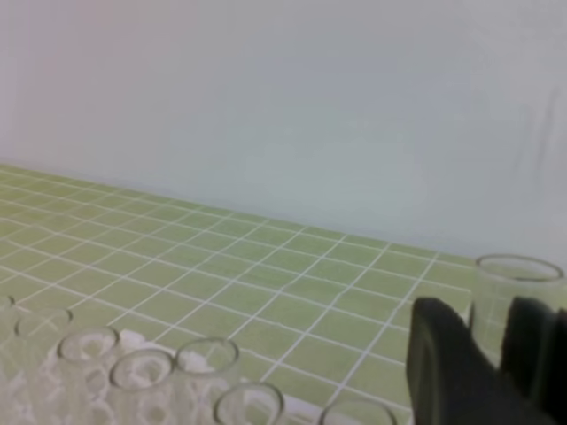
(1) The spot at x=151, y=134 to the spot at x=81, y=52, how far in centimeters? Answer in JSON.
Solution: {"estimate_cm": 13.3}
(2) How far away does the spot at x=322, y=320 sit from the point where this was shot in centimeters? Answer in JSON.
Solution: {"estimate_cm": 41.2}
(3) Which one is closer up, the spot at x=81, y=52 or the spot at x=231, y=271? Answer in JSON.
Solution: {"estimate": "spot at x=231, y=271"}
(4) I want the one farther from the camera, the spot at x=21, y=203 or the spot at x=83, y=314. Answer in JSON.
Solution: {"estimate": "spot at x=21, y=203"}
